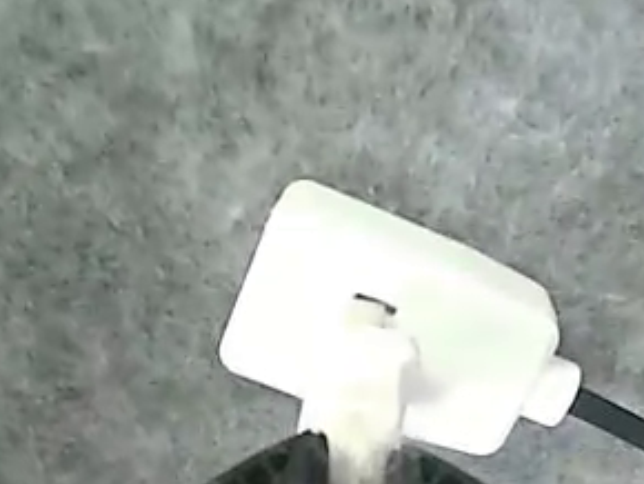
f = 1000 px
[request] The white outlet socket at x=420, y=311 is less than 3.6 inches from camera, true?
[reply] no
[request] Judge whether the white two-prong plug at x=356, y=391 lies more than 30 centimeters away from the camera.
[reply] no
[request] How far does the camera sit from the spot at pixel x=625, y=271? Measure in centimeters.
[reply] 16.8 centimeters
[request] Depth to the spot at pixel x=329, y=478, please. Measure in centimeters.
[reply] 13.6 centimeters
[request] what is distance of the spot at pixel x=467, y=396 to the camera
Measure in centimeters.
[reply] 15.8 centimeters
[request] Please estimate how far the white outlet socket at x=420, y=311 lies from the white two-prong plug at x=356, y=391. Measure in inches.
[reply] 0.7 inches
